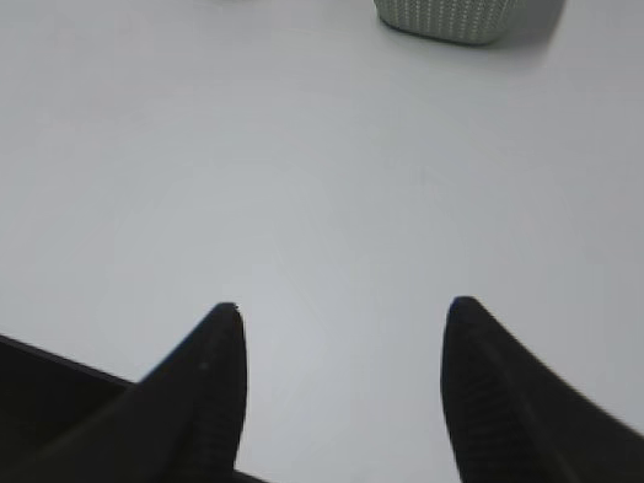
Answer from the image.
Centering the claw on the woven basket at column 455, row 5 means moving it 9.6 centimeters to the right and 2.9 centimeters up.
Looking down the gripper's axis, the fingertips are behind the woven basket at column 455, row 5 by 41.9 centimeters.
